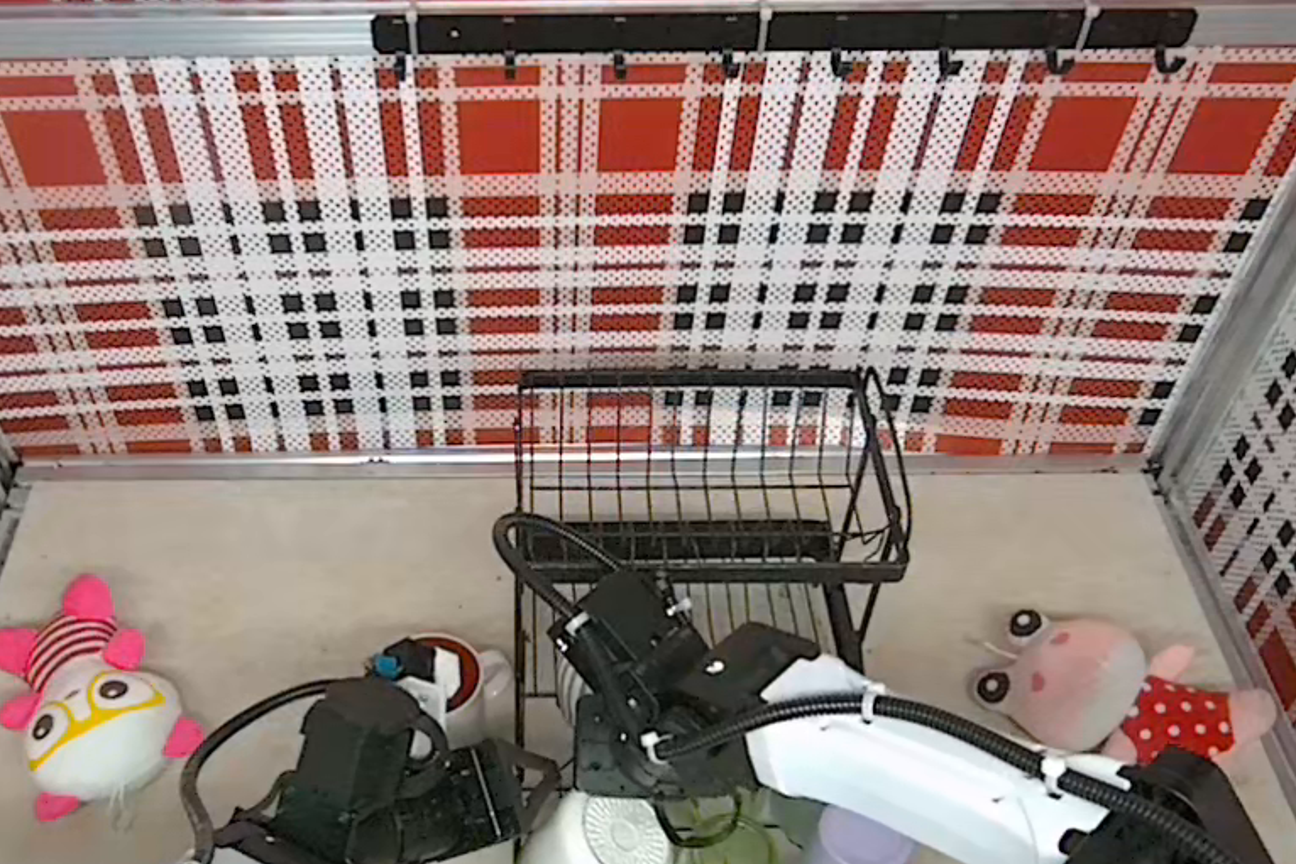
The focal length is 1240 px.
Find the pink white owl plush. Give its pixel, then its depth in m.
(100, 727), 0.955 m
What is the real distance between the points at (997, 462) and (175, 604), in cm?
82.5
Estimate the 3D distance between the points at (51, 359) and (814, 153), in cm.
72.4
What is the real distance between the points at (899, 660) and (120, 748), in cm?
65.4
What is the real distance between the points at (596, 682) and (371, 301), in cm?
56.3
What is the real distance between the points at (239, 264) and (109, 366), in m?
0.183
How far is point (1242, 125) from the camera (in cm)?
100.2
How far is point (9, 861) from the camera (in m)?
0.967
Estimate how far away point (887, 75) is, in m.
0.969
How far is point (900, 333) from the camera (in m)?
1.183
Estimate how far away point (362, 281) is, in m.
1.131
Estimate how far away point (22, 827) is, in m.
0.975
